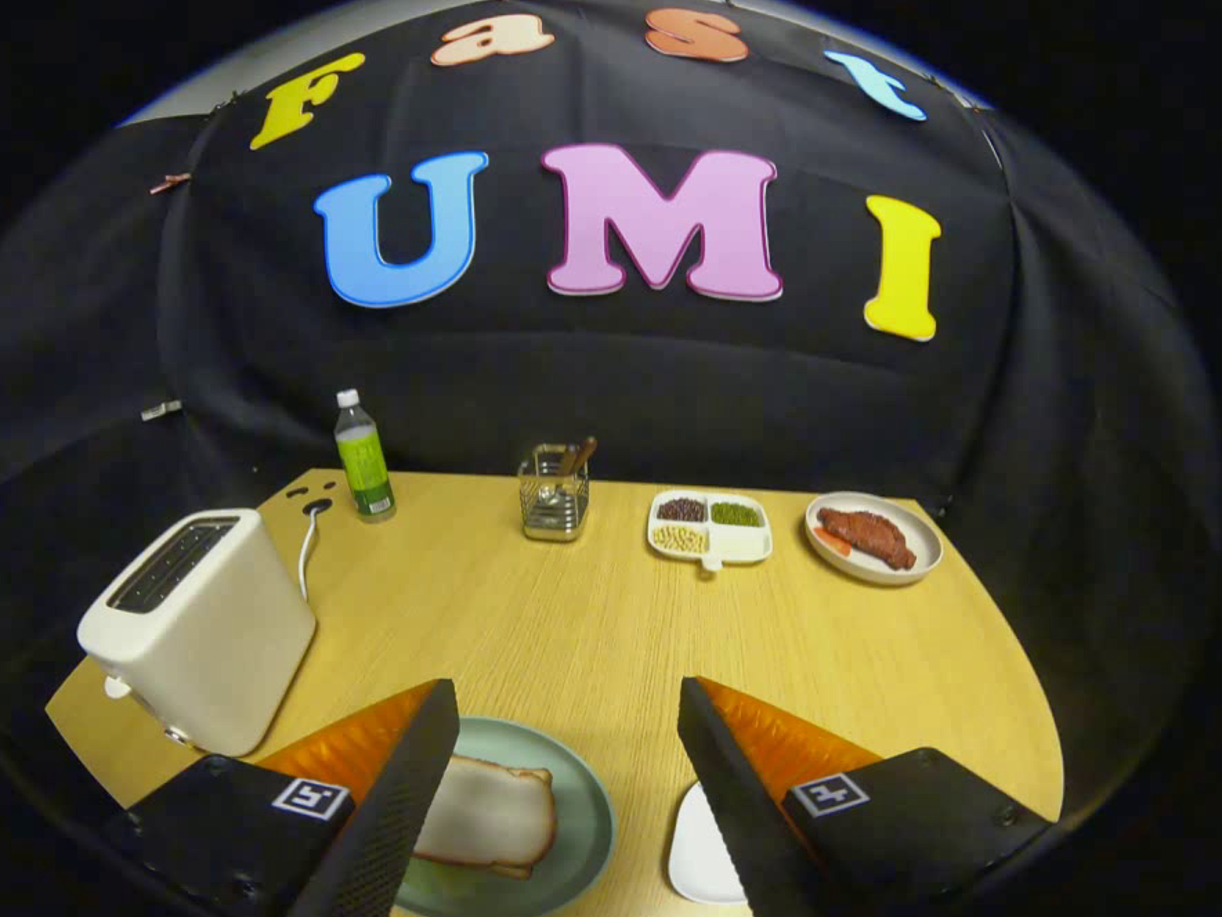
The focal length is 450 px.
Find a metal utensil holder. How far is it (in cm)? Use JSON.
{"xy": [555, 493], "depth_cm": 55.0}
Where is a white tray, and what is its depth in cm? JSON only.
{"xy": [738, 545], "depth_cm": 50.5}
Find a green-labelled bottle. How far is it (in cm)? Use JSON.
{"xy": [358, 434], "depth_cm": 56.1}
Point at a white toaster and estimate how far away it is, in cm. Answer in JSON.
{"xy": [198, 624], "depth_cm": 23.1}
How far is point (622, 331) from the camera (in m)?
0.614
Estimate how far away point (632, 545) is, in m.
0.545
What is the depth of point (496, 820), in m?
0.218
